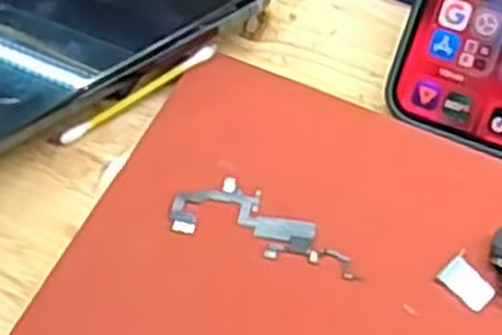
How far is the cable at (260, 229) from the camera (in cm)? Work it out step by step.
Edges: (168, 210), (351, 261)
Actual size ≈ 6.8 cm
Apparent size = √((351 - 168)² + (261 - 210)²) = 190 px
Focal length ≈ 920 px
Distance = focal length · actual size / apparent size = 920 · 6.8 / 190 = 32.9 cm
